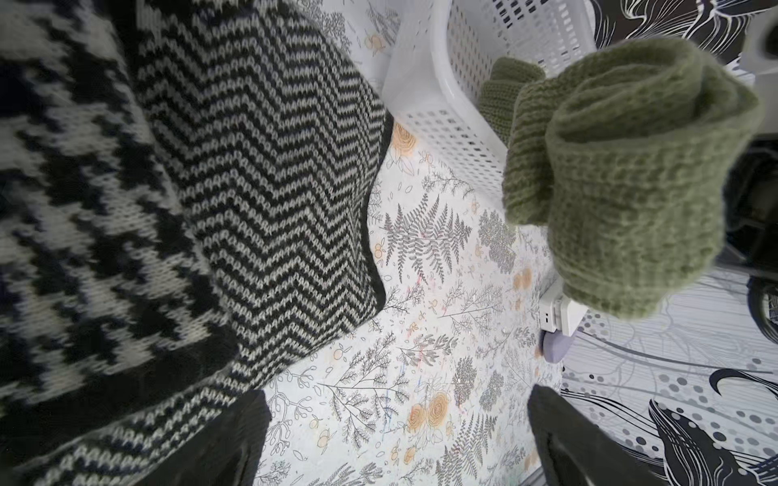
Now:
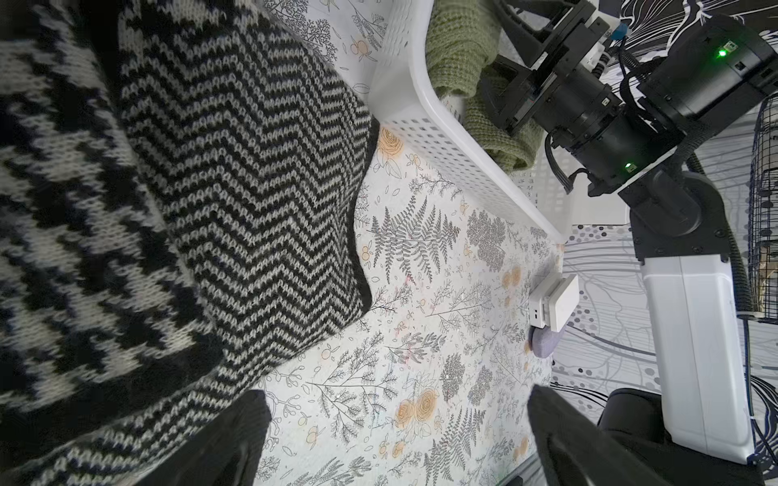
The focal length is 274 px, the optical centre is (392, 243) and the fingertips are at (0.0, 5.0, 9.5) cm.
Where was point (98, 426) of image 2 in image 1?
[107, 422]
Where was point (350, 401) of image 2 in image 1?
[362, 404]
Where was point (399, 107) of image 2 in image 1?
[416, 99]
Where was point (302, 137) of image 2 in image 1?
[319, 125]
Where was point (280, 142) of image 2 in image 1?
[298, 130]
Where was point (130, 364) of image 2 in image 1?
[143, 355]
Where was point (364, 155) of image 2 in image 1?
[378, 149]
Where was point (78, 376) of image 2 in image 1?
[87, 366]
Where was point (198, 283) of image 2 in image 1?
[213, 272]
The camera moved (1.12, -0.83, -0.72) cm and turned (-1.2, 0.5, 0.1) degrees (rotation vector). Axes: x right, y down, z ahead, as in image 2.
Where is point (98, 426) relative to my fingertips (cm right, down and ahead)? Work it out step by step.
Same point in image 1: (107, 422)
Lens distortion: small, but non-square pixels can throw off triangulation
Estimated depth ≈ 10.8 cm
Right of the camera ≈ -11.7 cm
Down from the camera ≈ 6.8 cm
Offset = (right, down, depth) - fingertips = (-11.7, 6.8, 10.8) - (0.0, 5.0, 9.5) = (-11.7, 1.8, 1.3) cm
Between the fingers? no
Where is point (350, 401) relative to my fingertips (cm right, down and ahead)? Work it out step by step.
Same point in image 1: (362, 404)
Lens distortion: small
Corrected for the turn = (362, 404) rotated by (1.2, -0.5, -0.1) degrees = (360, 397)
Parallax in x = 360 - 350 = 10 px
Pixels from centre = 360 - 392 = -32 px
Depth = (focal length · move right - pixels from centre · move ahead) / parallax = (274 · 1.12 - (-32) · (-0.72)) / 10 = (306.88 - 23.04) / 10 = 283.84 / 10 = 28.4 cm
Right of the camera ≈ -4.4 cm
Down from the camera ≈ 15.3 cm
Offset = (right, down, depth) - fingertips = (-4.4, 15.3, 28.4) - (0.0, 5.0, 9.5) = (-4.4, 10.3, 18.9) cm
Between the fingers? no
